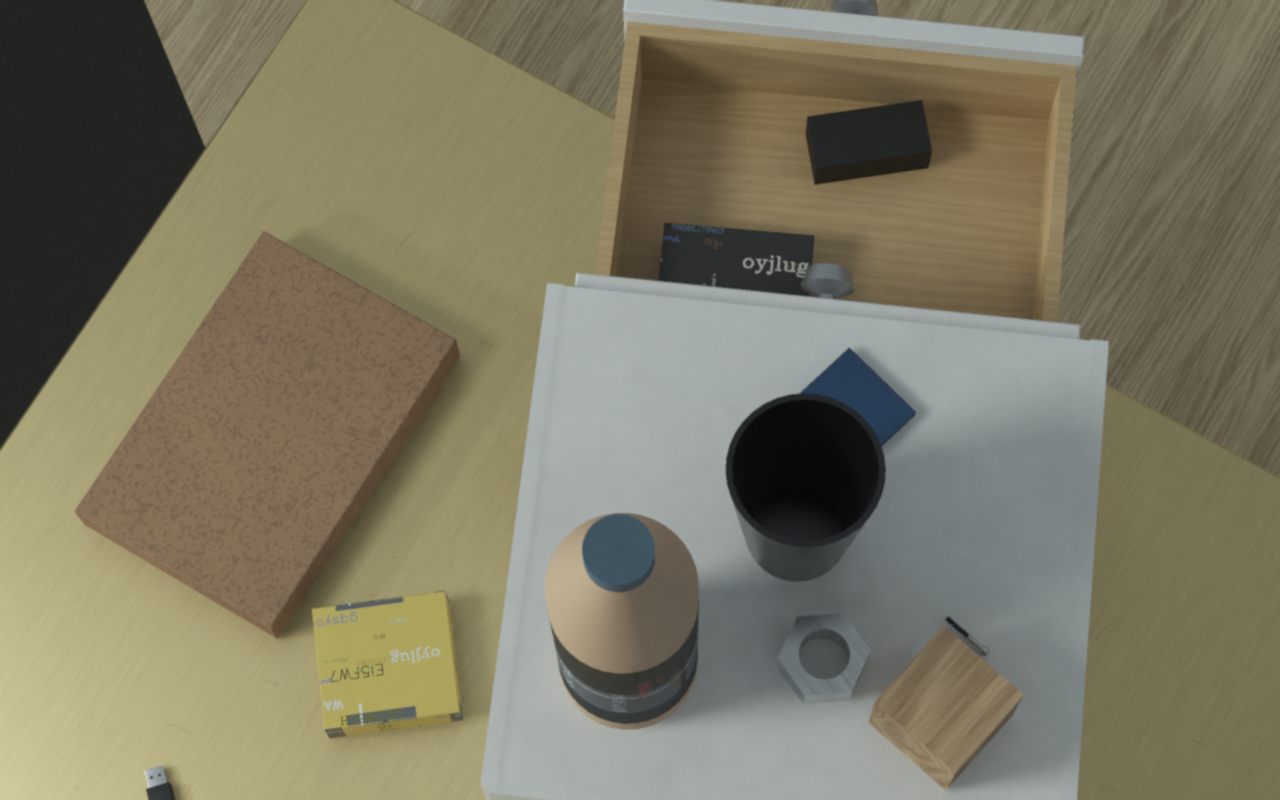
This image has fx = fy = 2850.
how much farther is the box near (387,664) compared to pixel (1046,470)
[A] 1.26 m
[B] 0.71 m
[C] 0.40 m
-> C
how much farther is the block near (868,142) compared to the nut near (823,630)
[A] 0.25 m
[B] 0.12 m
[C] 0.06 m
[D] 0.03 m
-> A
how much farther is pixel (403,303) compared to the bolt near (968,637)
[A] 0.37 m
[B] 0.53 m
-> B
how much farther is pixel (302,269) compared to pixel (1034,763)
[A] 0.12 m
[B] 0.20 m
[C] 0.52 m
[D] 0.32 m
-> C
